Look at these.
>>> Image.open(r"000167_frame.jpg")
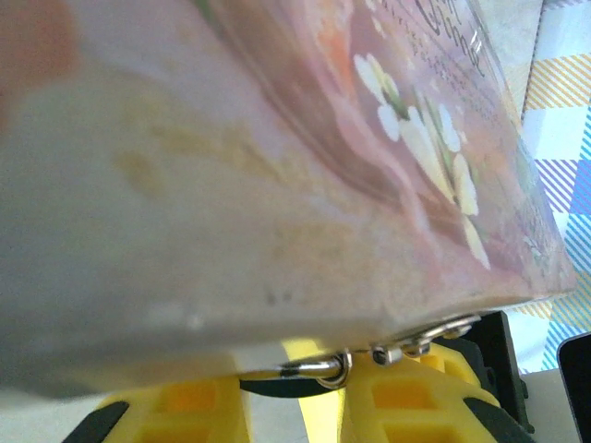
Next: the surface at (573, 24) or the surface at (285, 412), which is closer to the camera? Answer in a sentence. That's the surface at (285, 412).
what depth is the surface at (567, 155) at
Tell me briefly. Close to 58.6 cm.
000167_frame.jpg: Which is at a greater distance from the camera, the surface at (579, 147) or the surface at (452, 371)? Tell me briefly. the surface at (579, 147)
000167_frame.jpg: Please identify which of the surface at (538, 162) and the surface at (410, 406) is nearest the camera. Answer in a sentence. The surface at (410, 406) sits closer.
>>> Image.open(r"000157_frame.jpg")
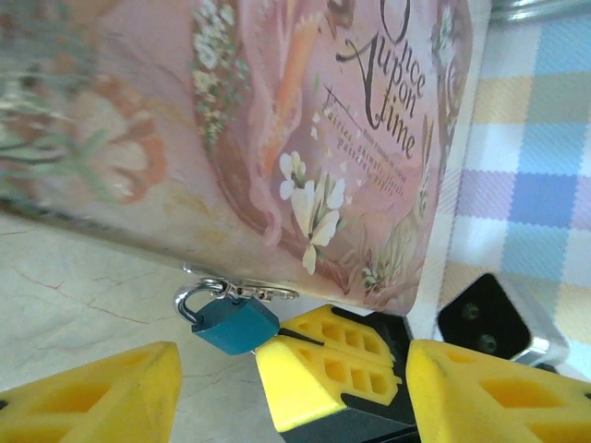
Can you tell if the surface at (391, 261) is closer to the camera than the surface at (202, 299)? Yep
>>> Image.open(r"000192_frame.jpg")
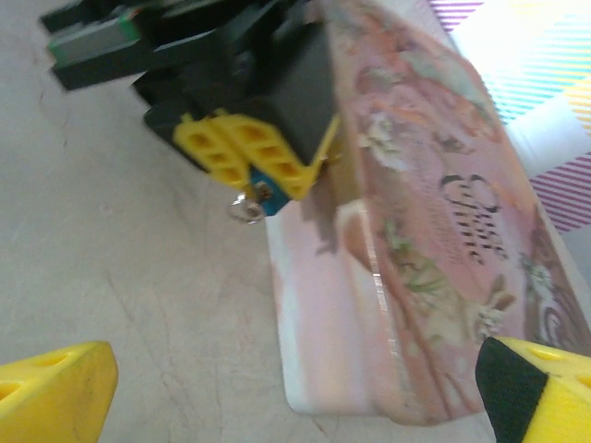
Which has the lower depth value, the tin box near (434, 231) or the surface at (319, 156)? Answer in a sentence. The nearer one is the surface at (319, 156).
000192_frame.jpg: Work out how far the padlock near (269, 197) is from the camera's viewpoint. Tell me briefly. 15.7 cm.
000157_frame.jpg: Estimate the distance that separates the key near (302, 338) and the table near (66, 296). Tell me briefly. roughly 9.3 cm
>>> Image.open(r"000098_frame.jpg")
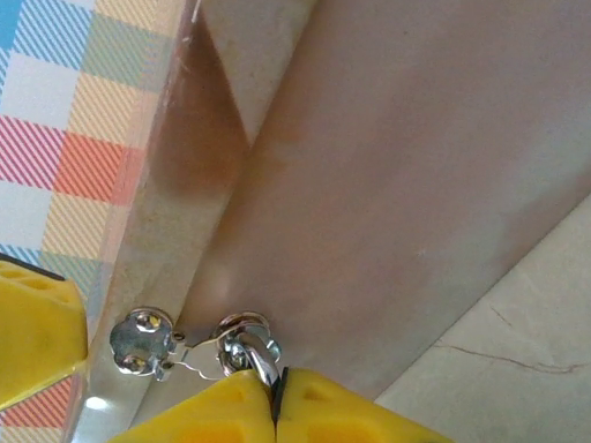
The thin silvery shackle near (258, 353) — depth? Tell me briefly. About 9.1 cm from the camera.
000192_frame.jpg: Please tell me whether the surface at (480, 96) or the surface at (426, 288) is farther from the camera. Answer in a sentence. The surface at (480, 96) sits farther back.
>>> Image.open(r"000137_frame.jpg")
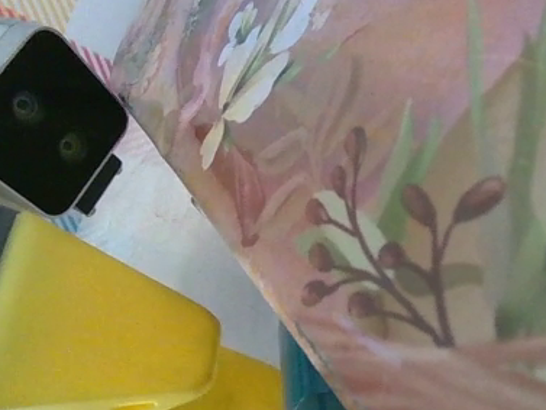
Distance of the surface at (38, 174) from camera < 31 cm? Yep
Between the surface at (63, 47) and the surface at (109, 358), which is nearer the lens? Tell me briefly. Should be the surface at (109, 358).
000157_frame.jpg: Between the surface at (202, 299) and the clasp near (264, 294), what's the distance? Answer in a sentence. It comes to 9.3 cm.
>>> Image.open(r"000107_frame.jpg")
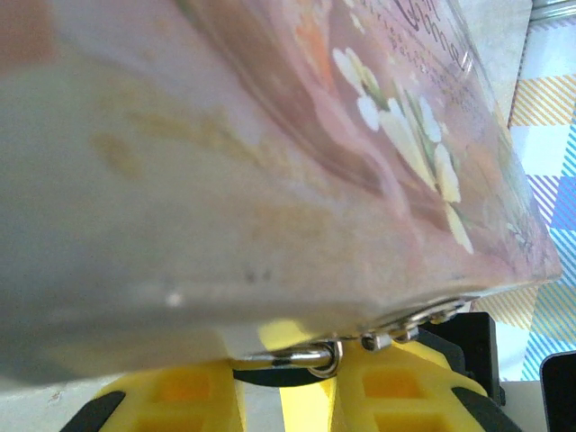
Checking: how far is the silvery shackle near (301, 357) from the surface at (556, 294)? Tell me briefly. Roughly 66.0 cm.
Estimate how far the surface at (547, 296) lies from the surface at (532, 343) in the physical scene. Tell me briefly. About 8.1 cm.
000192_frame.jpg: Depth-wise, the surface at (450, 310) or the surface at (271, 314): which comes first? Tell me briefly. The surface at (450, 310), it seems.
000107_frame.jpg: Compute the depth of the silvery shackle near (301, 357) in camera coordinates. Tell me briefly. 7.7 cm from the camera.
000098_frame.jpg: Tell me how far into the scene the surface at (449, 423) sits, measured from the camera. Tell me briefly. About 11.5 cm from the camera.
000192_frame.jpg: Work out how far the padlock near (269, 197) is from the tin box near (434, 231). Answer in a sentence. I'd say 8.2 cm.
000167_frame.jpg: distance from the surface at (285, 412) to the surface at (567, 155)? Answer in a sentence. I'd say 61.6 cm.
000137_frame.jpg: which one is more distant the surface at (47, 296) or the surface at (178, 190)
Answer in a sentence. It's the surface at (178, 190).
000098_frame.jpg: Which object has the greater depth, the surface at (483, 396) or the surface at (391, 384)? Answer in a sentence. I'd go with the surface at (391, 384).
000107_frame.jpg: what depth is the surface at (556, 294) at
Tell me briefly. 56.3 cm.
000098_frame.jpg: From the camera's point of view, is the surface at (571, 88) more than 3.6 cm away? Yep
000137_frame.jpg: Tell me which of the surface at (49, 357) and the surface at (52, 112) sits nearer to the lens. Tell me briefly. Should be the surface at (49, 357).
